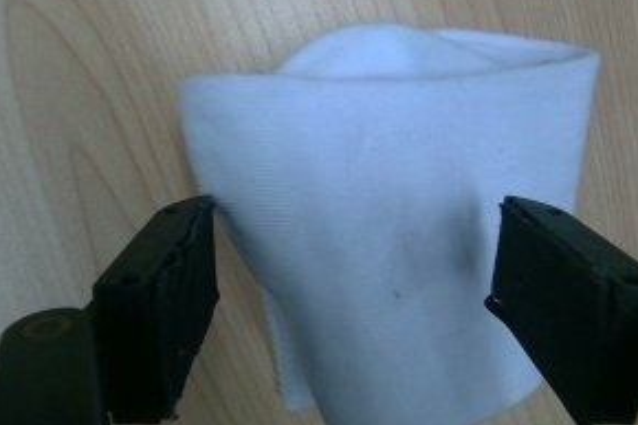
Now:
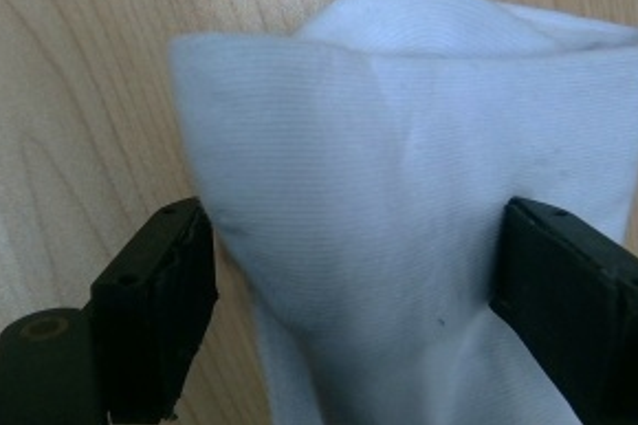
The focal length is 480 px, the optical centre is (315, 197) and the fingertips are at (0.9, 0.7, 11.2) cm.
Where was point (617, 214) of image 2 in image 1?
[566, 203]
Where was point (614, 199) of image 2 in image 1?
[561, 190]
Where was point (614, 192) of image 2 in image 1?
[559, 184]
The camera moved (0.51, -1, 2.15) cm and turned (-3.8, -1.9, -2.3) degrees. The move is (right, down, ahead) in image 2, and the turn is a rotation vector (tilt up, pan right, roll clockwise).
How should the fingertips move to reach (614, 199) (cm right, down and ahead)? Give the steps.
In image 1: (561, 190)
Lens distortion: small
Without the rotation = (561, 190) rotated by (3.8, 1.9, 2.3) degrees = (583, 168)
Parallax in x = 583 - 614 = -31 px
Pixels from centre = 583 - 315 = 268 px
Depth = (focal length · move right - pixels from centre · move ahead) / parallax = (480 · 0.51 - 268 · 2.15) / (-31) = (244.8 - 576.2) / (-31) = -331.4 / (-31) = 10.7 cm
Right of the camera = (x - centre x) · depth / focal length = (614 - 315) · 10.7 / 480 = 6.7 cm
Down from the camera = (y - centre y) · depth / focal length = (199 - 197) · 10.7 / 480 = 0.0 cm
Offset = (right, down, depth) - fingertips = (6.7, 0.0, 10.7) - (0.9, 0.7, 11.2) = (5.8, -0.7, -0.5) cm
Would closing now pinch that exact spot? no
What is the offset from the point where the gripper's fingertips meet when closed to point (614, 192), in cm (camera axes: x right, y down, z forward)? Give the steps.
In image 1: (559, 184)
Lens distortion: small
Without the rotation = (559, 184) rotated by (3.8, 1.9, 2.3) degrees = (581, 162)
Parallax in x = 581 - 614 = -33 px
Pixels from centre = 581 - 315 = 266 px
Depth = (focal length · move right - pixels from centre · move ahead) / parallax = (480 · 0.51 - 266 · 2.15) / (-33) = (244.8 - 571.9) / (-33) = -327.1 / (-33) = 9.9 cm
Right of the camera = (x - centre x) · depth / focal length = (614 - 315) · 9.9 / 480 = 6.2 cm
Down from the camera = (y - centre y) · depth / focal length = (192 - 197) · 9.9 / 480 = -0.1 cm
Offset = (right, down, depth) - fingertips = (6.2, -0.1, 9.9) - (0.9, 0.7, 11.2) = (5.3, -0.8, -1.3) cm
Would closing now pinch that exact spot? no
